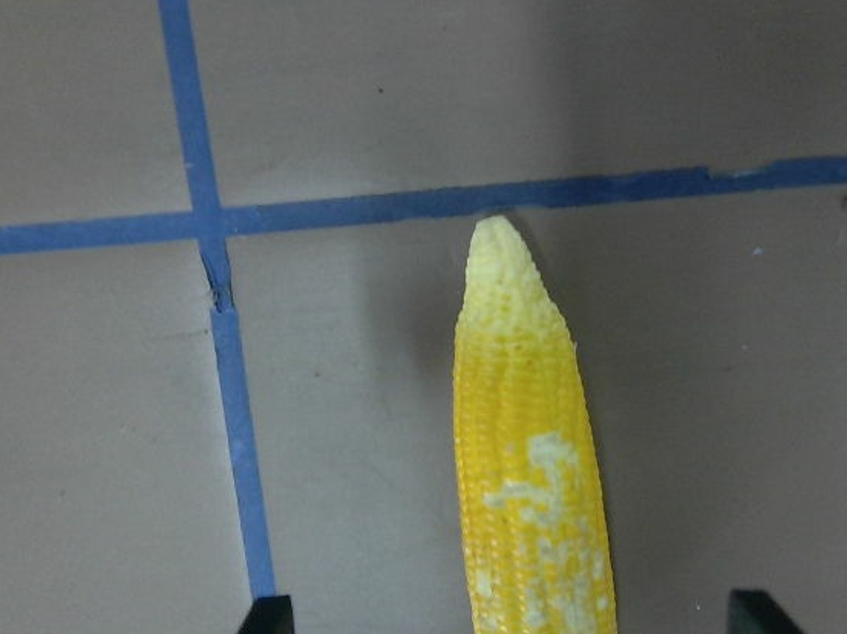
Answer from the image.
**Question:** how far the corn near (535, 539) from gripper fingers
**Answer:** Roughly 3.7 cm.

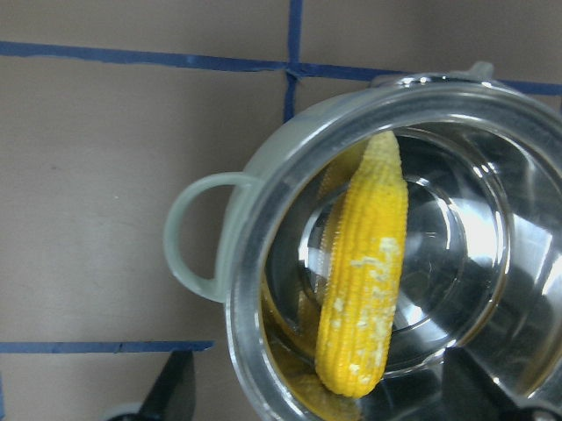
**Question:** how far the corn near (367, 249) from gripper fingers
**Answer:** Roughly 12.5 cm.

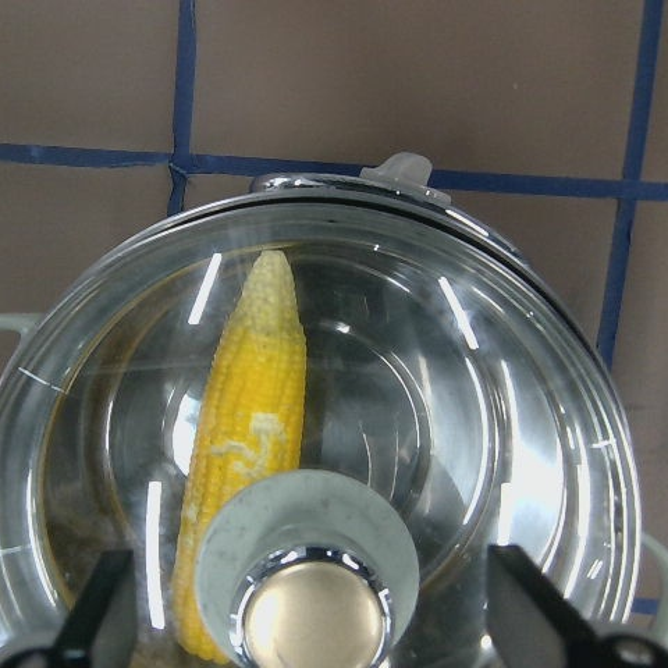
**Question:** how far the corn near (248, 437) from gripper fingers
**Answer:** Roughly 11.4 cm.

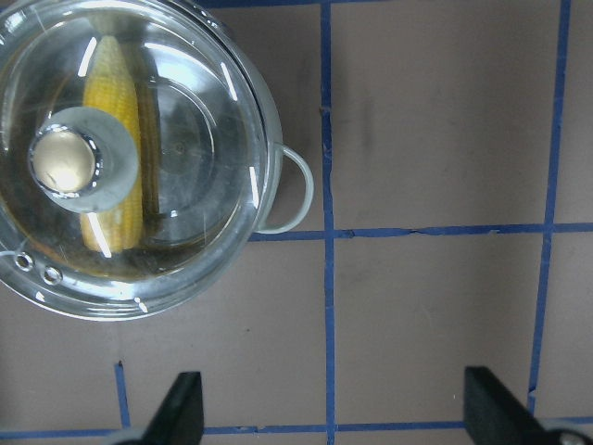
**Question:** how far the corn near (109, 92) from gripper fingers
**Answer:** Roughly 30.7 cm.

